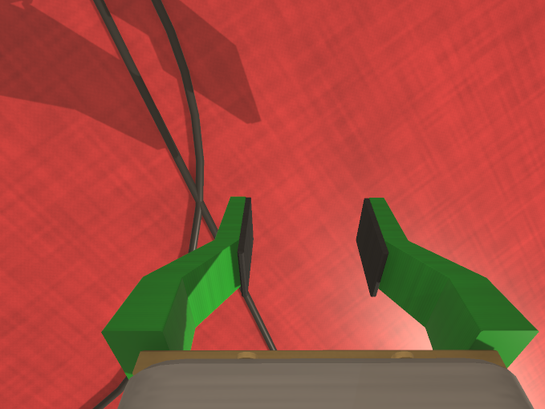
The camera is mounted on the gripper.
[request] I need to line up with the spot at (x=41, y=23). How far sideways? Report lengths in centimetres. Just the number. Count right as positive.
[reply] -10.2
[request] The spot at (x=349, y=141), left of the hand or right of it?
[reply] right
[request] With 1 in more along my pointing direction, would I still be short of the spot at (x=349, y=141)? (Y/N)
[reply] Y
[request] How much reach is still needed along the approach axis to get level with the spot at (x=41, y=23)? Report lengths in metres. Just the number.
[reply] 0.045
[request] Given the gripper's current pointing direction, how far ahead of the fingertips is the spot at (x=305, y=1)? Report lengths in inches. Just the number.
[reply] 2.7
